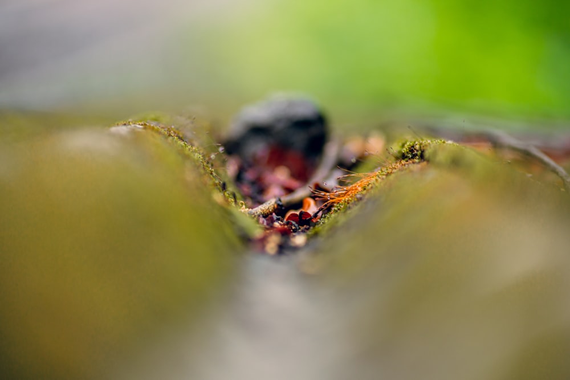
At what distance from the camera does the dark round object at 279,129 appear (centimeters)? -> 16.1
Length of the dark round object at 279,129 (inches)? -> 1.2
